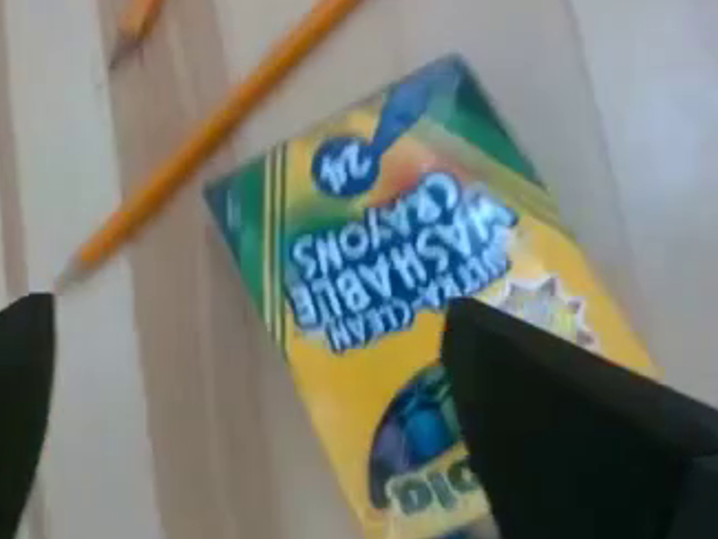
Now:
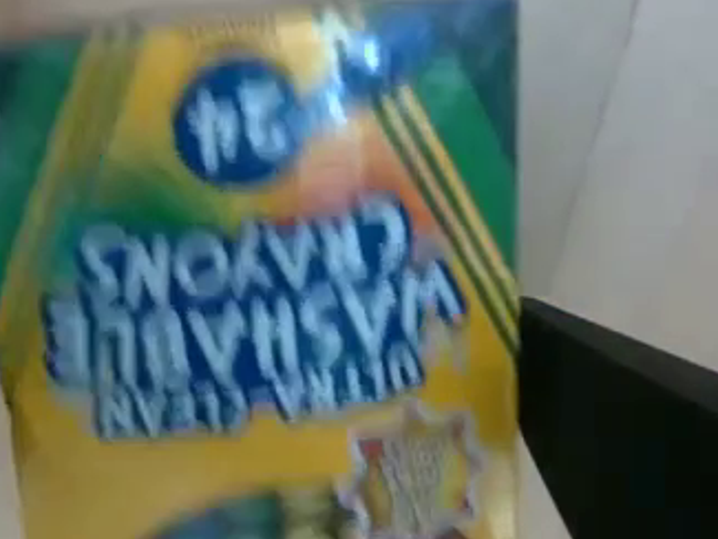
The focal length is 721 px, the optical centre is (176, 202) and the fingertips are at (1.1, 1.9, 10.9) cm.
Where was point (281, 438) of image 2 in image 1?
[436, 321]
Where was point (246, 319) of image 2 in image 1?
[389, 260]
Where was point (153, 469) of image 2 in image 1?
[372, 363]
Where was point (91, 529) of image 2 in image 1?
[351, 408]
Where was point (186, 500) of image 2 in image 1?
[399, 378]
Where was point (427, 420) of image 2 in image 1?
[527, 287]
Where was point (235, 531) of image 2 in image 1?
[432, 389]
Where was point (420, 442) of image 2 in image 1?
[528, 301]
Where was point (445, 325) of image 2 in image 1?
[506, 229]
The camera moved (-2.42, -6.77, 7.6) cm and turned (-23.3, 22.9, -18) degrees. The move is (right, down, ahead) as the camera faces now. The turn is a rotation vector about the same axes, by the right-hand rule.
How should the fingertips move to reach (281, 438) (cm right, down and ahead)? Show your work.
Same point in image 1: (436, 321)
Lens distortion: small
Corrected for the turn = (436, 321) rotated by (23.3, -22.9, 18) degrees = (138, 53)
Disparity in y = 53 − 438 = -385 px
Pixels from centre = 53 − 202 = -149 px
Depth = (focal length × move down − pixels from centre × move ahead) ÷ disparity = (721 × (-6.77) − (-149) × 7.6) ÷ (-385) = (-4881.17 − (-1132.4)) ÷ (-385) = -3748.77 ÷ (-385) = 9.7 cm
Right of the camera = (x − centre x) × depth ÷ focal length = (281 − 176) × 9.7 ÷ 721 = 1.4 cm
Down from the camera = (y − centre y) × depth ÷ focal length = (438 − 202) × 9.7 ÷ 721 = 3.2 cm
Offset = (right, down, depth) − fingertips = (1.4, 3.2, 9.7) − (1.1, 1.9, 10.9) = (0.3, 1.3, -1.2) cm
Would closing now pinch that exact spot? yes
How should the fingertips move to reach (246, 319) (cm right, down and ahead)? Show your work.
Same point in image 1: (389, 260)
Lens distortion: small
Corrected for the turn = (389, 260) rotated by (23.3, -22.9, 18) degrees = (117, -19)
Disparity in y = -19 − 319 = -338 px
Pixels from centre = -19 − 202 = -221 px
Depth = (focal length × move down − pixels from centre × move ahead) ÷ disparity = (721 × (-6.77) − (-221) × 7.6) ÷ (-338) = (-4881.17 − (-1679.6)) ÷ (-338) = -3201.57 ÷ (-338) = 9.5 cm
Right of the camera = (x − centre x) × depth ÷ focal length = (246 − 176) × 9.5 ÷ 721 = 0.9 cm
Down from the camera = (y − centre y) × depth ÷ focal length = (319 − 202) × 9.5 ÷ 721 = 1.5 cm
Offset = (right, down, depth) − fingertips = (0.9, 1.5, 9.5) − (1.1, 1.9, 10.9) = (-0.2, -0.4, -1.4) cm
Would closing now pinch that exact spot? yes
